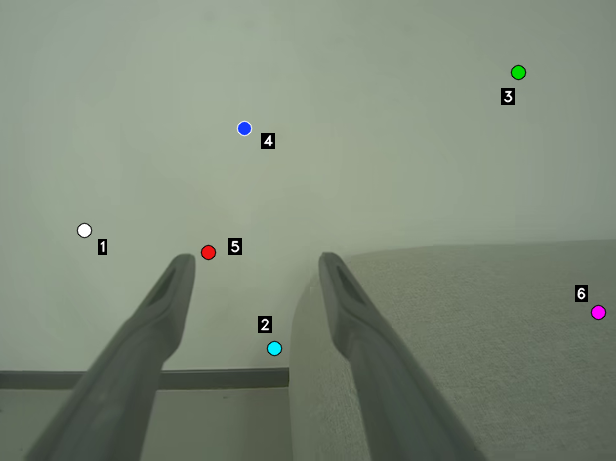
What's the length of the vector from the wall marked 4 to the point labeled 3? Taking depth into account, the wall marked 4 and the point labeled 3 are 349mm apart.
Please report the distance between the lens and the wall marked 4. The distance between the lens and the wall marked 4 is 418mm.
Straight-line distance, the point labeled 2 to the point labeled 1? Measured point to point, the point labeled 2 and the point labeled 1 are 386mm apart.
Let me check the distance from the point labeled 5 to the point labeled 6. The segment joining the point labeled 5 and the point labeled 6 has a length of 455mm.
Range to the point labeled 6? In camera coordinates, the point labeled 6 has a depth of 278mm.
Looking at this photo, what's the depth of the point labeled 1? From the lens, the point labeled 1 is about 449mm away.
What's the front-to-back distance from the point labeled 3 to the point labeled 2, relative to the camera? From the camera, the point labeled 2 is more distant than the point labeled 3 by 149mm.
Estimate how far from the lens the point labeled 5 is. Seen from the camera, the point labeled 5 lies at a depth of 482mm.
